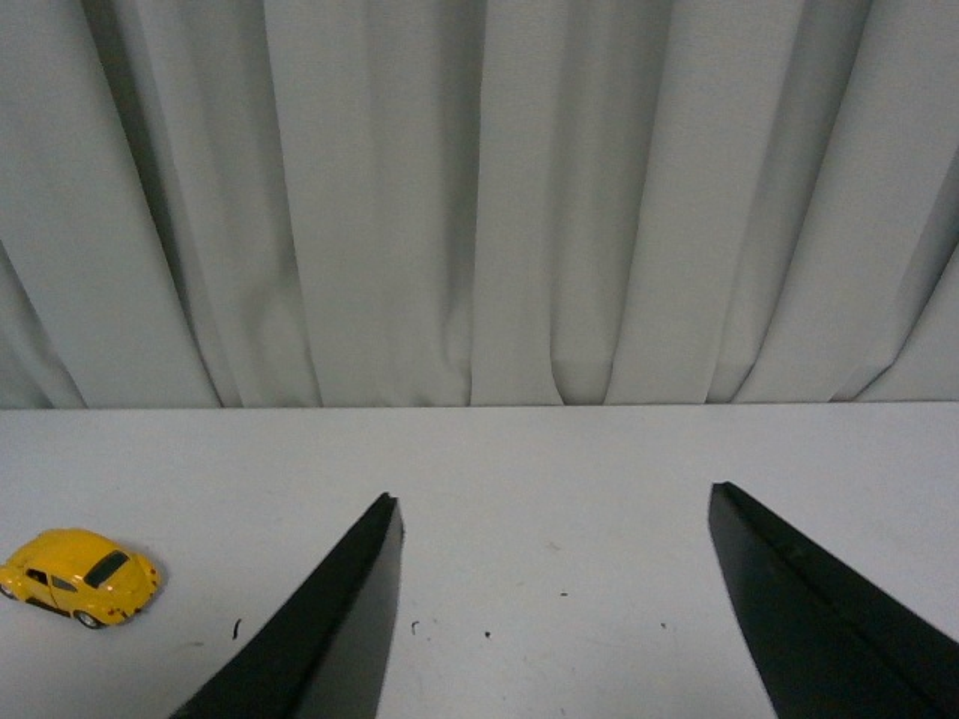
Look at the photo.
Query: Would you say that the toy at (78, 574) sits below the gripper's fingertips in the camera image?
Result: Yes.
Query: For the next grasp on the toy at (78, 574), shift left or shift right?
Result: I'm going with left.
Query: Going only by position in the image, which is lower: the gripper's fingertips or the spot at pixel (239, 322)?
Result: The gripper's fingertips are lower in the image.
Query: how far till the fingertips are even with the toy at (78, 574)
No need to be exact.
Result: 17 centimeters.
